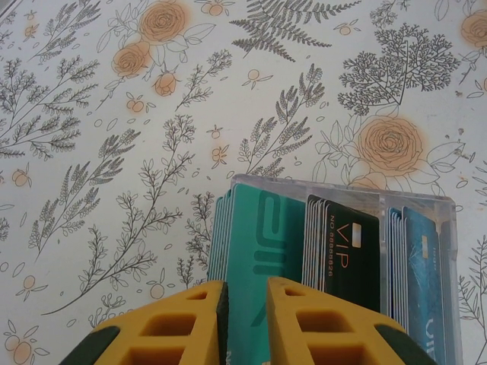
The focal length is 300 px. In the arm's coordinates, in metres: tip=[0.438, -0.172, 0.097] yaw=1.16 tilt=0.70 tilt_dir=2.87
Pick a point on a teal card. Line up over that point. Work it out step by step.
Teal card: pixel (268, 220)
Spot straight below the gripper: (254, 286)
Gap right in the picture ~ 0.005 m
Gap up in the picture ~ 0.027 m
Picture right, in the arm's axes = (cos(yaw), sin(yaw)) = (cos(1.16), sin(1.16)) = (0.399, 0.917)
Picture up, in the arm's axes = (-sin(yaw), cos(yaw)) = (-0.917, 0.399)
Move = gap right * picture right + gap up * picture up = 0.005 * (0.399, 0.917) + 0.027 * (-0.917, 0.399) = (-0.023, 0.015) m
Goal = tip + move = (0.438, -0.172) + (-0.023, 0.015) = (0.415, -0.157) m
Length of the move = sqrt((-0.023)**2 + 0.015**2) = 0.027 m
Lined up before the move (within 0.02 m)? 0.027 >= 0.02, so no
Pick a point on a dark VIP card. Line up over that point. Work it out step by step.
Dark VIP card: pixel (352, 280)
Spot straight below the gripper: (254, 286)
Gap right in the picture ~ 0.041 m
Gap up in the picture ~ 0.001 m
Picture right, in the arm's axes = (cos(yaw), sin(yaw)) = (cos(1.16), sin(1.16)) = (0.399, 0.917)
Picture up, in the arm's axes = (-sin(yaw), cos(yaw)) = (-0.917, 0.399)
Move = gap right * picture right + gap up * picture up = 0.041 * (0.399, 0.917) + 0.001 * (-0.917, 0.399) = (0.015, 0.038) m
Goal = tip + move = (0.438, -0.172) + (0.015, 0.038) = (0.453, -0.134) m
Length of the move = sqrt(0.015**2 + 0.038**2) = 0.041 m
Lined up before the move (within 0.02 m)? 0.041 >= 0.02, so no
